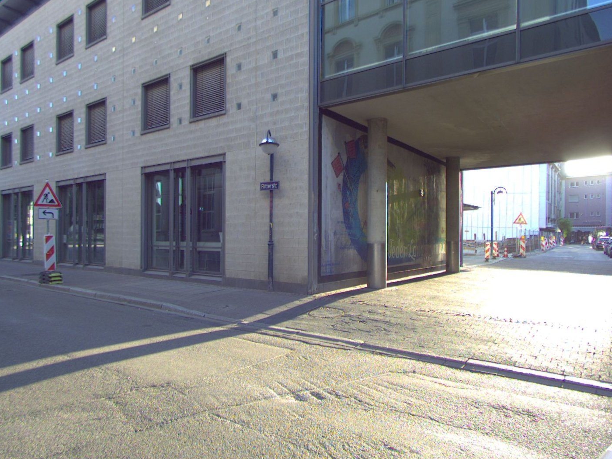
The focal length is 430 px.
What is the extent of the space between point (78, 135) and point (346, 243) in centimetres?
1151

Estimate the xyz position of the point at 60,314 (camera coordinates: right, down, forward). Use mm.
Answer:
(-4561, 1515, 7728)

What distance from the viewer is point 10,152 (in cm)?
1963

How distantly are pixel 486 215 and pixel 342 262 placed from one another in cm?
7655

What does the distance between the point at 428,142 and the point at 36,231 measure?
53.7ft

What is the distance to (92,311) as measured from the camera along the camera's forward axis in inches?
317

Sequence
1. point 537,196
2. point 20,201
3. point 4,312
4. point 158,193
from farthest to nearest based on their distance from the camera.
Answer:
point 537,196 → point 20,201 → point 158,193 → point 4,312

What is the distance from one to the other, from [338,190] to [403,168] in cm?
423

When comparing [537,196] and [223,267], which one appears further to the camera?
[537,196]

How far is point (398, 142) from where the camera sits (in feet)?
45.9

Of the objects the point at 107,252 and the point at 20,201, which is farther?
the point at 20,201

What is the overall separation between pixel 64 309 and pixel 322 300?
5.12 meters

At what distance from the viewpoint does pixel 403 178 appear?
1419 cm

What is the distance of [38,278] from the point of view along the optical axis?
12812mm

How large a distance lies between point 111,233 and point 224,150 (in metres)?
5.94

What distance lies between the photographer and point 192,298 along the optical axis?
30.7 ft

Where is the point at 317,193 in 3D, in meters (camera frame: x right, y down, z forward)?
(0.25, -0.79, 10.00)

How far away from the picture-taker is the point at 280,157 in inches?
409

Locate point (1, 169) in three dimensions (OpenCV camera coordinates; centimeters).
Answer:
(-1495, -283, 2030)

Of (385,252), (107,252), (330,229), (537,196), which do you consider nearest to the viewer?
(330,229)

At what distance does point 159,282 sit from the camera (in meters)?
11.7

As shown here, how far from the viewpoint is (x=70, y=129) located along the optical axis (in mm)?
16634

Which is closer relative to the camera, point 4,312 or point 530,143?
point 4,312
